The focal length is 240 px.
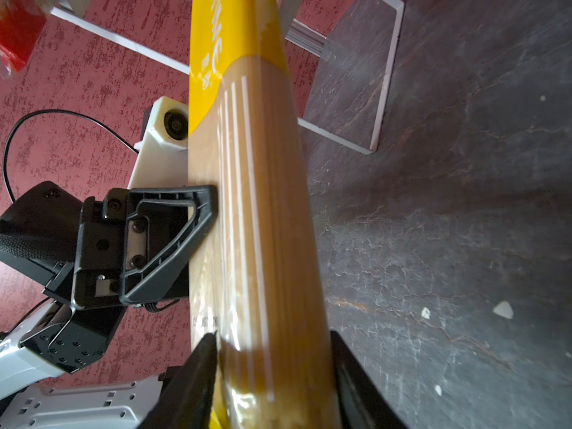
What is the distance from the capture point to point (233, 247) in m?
0.083

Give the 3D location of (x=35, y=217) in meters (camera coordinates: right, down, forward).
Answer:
(-0.193, 0.002, 0.171)

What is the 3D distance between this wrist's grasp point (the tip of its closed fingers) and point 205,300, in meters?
0.035

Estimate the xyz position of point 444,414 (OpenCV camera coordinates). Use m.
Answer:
(0.096, 0.115, 0.159)

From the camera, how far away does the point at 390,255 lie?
0.233 m

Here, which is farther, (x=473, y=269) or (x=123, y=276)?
(x=473, y=269)

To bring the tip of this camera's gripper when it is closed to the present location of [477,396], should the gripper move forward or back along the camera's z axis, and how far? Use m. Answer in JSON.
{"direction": "forward", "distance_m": 0.052}

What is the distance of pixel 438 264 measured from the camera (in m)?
0.189

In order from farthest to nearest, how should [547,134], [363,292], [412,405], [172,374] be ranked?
1. [172,374]
2. [363,292]
3. [412,405]
4. [547,134]

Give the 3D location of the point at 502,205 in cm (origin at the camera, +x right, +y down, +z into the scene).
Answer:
(13.4, -0.6, 16.1)

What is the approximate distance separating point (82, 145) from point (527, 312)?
2.476ft

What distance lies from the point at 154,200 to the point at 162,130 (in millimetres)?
64

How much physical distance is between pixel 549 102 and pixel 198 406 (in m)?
0.230

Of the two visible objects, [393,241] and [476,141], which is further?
[393,241]

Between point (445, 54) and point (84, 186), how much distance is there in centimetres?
70.7

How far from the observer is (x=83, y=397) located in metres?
0.310

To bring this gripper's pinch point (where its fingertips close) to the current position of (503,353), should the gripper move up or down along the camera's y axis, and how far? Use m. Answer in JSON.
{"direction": "down", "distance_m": 0.022}

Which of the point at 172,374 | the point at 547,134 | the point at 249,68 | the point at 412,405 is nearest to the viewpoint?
the point at 249,68

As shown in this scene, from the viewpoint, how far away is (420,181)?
8.85 inches

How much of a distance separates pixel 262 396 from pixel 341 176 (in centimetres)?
31.6

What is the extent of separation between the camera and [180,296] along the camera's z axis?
0.156m

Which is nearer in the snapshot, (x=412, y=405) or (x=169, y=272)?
(x=169, y=272)

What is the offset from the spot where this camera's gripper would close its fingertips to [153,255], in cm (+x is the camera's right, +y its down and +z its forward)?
(-7.2, -2.5, 4.6)

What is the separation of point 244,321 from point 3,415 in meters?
0.456

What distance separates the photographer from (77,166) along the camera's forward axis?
0.533m

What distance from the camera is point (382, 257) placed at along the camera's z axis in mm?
242

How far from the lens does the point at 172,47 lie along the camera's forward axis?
582 millimetres
